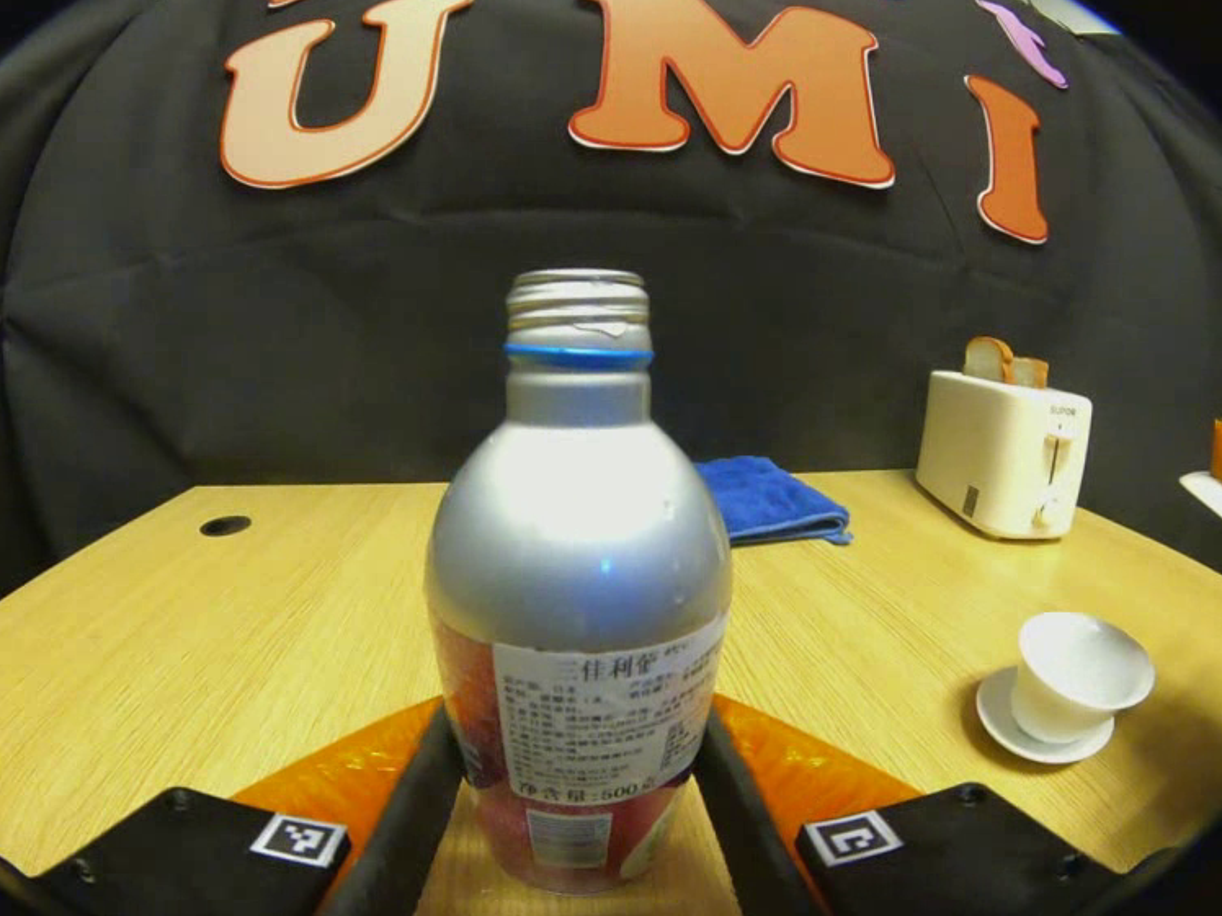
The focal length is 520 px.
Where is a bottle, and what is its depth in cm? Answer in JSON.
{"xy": [577, 539], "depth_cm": 7.8}
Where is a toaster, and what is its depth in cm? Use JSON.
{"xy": [1005, 433], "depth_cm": 35.4}
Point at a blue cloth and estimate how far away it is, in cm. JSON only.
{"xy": [773, 506], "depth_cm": 39.1}
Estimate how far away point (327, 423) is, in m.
0.474
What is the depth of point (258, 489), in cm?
48.6
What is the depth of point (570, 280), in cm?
8.2
